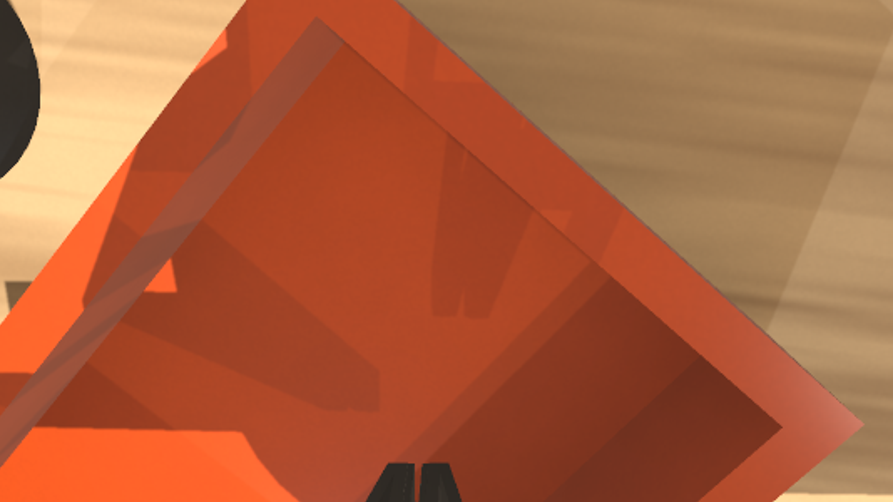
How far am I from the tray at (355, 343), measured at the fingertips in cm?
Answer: 2.3 centimetres
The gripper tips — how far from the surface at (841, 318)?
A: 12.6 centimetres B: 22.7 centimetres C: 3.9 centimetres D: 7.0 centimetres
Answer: D
